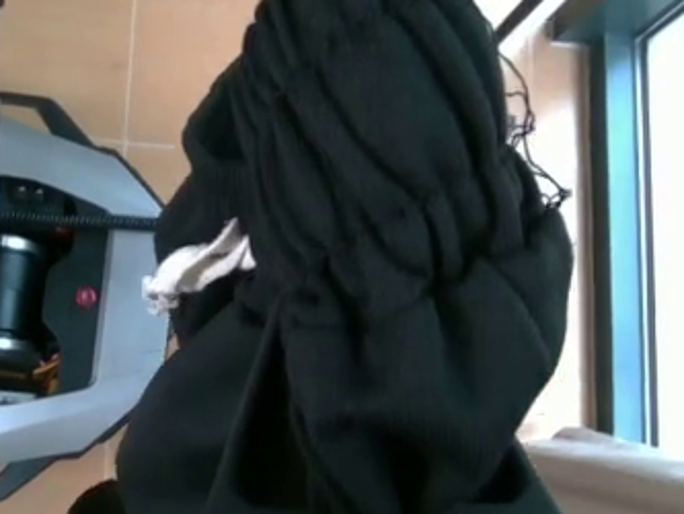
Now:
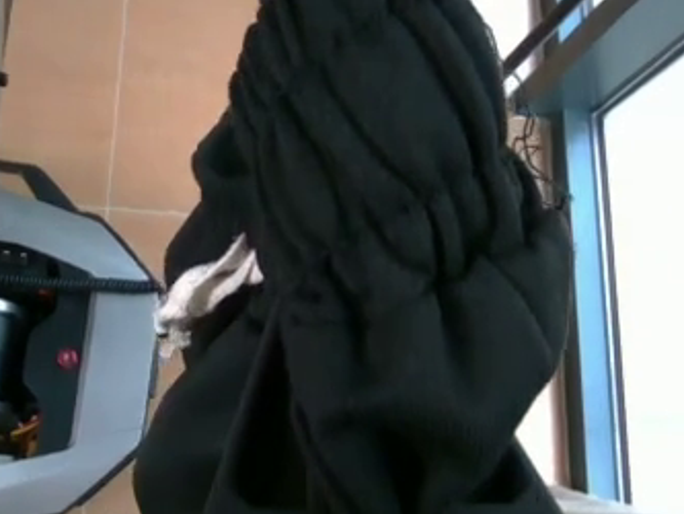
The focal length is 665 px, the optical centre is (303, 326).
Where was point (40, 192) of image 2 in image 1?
[54, 125]
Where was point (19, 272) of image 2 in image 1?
[35, 209]
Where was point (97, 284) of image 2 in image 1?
[114, 222]
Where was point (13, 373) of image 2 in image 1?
[32, 311]
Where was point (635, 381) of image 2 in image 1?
[668, 323]
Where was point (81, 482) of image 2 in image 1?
[102, 420]
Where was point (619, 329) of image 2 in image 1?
[654, 270]
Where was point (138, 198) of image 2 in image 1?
[157, 132]
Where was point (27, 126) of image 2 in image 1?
[37, 54]
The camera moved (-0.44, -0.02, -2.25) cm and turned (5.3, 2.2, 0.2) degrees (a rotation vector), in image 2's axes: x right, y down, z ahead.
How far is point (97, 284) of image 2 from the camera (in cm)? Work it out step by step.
Match in image 1: (114, 222)
Lens distortion: small
With the camera's turn undone = (114, 222) rotated by (-5.3, -2.2, -0.2) degrees = (88, 284)
Disparity in x = 88 - 97 = -9 px, too small to triangulate
Depth ~ 99.9 cm
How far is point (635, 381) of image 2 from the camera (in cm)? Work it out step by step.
Match in image 1: (668, 323)
Lens distortion: small
With the camera's turn undone = (668, 323) rotated by (-5.3, -2.2, -0.2) degrees = (637, 383)
Disparity in x = 637 - 635 = 2 px, too small to triangulate
Depth ~ 141.1 cm
